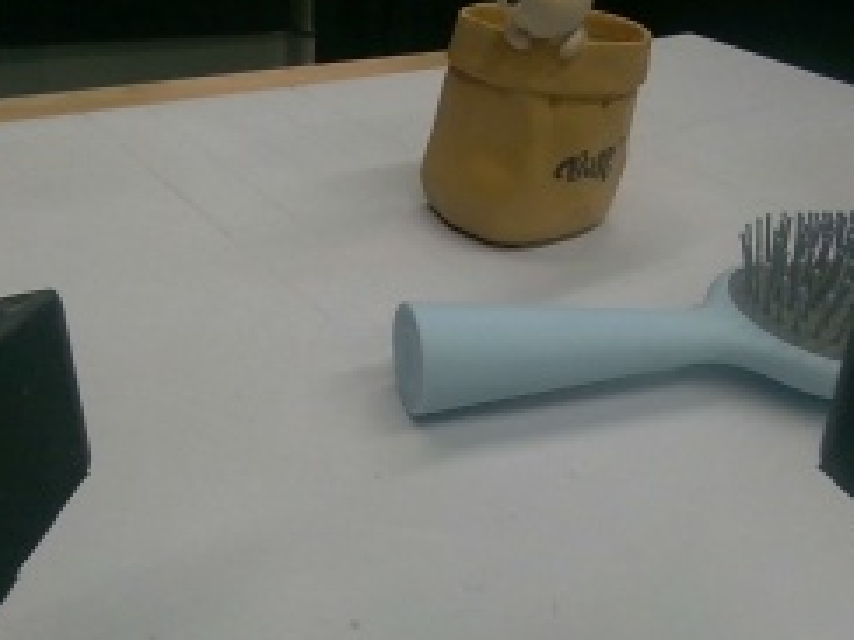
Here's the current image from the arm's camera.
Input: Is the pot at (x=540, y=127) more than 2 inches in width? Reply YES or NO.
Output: YES
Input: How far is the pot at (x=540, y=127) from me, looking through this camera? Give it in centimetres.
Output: The pot at (x=540, y=127) sits about 27.3 centimetres away.
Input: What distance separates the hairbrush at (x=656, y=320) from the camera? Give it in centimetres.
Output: The hairbrush at (x=656, y=320) sits about 22.4 centimetres away.
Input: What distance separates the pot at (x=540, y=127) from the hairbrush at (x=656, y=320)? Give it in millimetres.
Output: 91 millimetres
